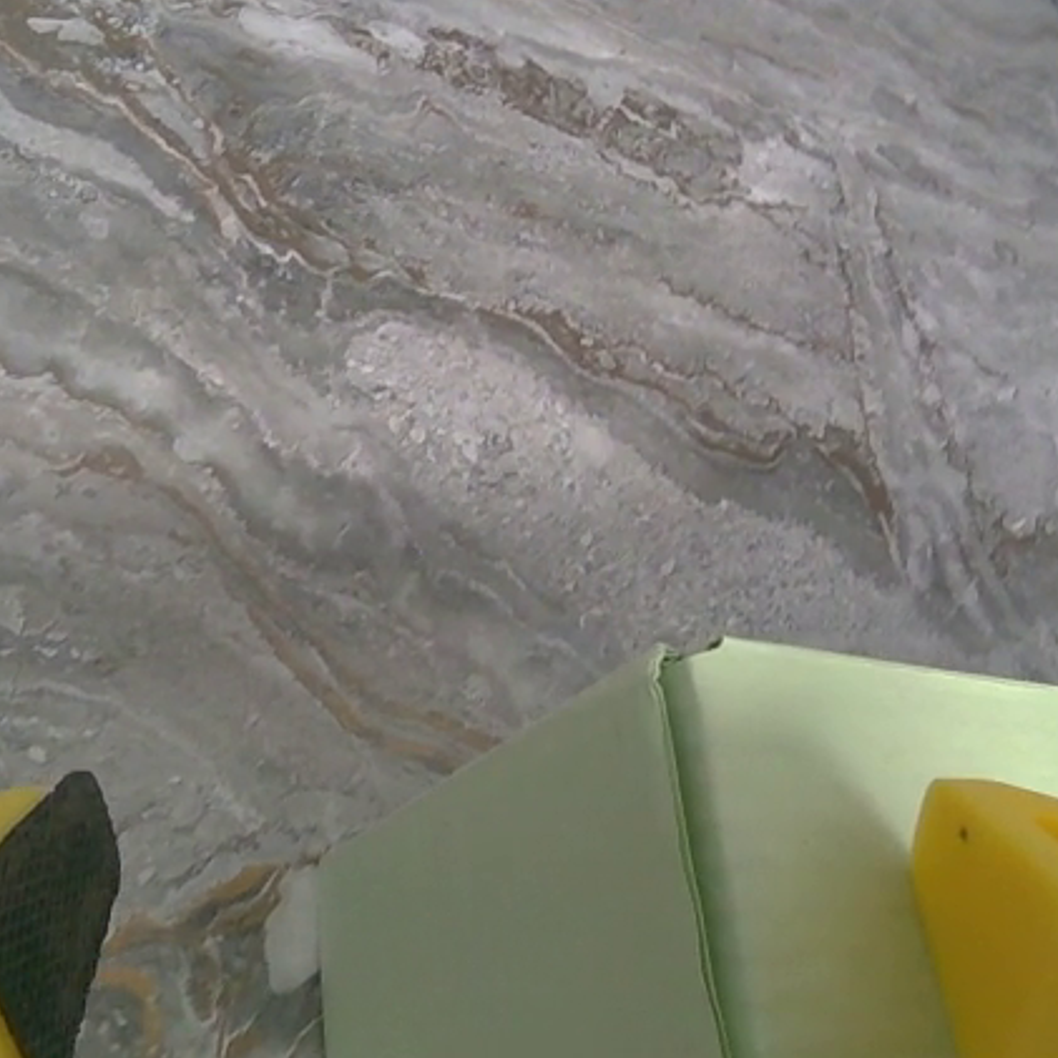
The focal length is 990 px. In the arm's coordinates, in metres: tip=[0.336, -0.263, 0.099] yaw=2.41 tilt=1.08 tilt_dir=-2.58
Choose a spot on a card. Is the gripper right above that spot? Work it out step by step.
Card: at (800, 823)
Where the gripper would land: (255, 945)
Error right in the picture ~ 0.023 m
Error up in the picture ~ 0.002 m
Picture right, in the arm's axes = (cos(yaw), sin(yaw)) = (cos(2.41), sin(2.41)) = (-0.744, 0.668)
Picture up, in the arm's axes = (-sin(yaw), cos(yaw)) = (-0.668, -0.744)
Move = error right * picture right + error up * picture up = 0.023 * (-0.744, 0.668) + 0.002 * (-0.668, -0.744) = (-0.018, 0.014) m
New position = tip + move = (0.336, -0.263) + (-0.018, 0.014) = (0.318, -0.249) m
Length of the move = sqrt((-0.018)**2 + 0.014**2) = 0.023 m
Lined up (within 0.02 m)? 0.023 >= 0.02, so no
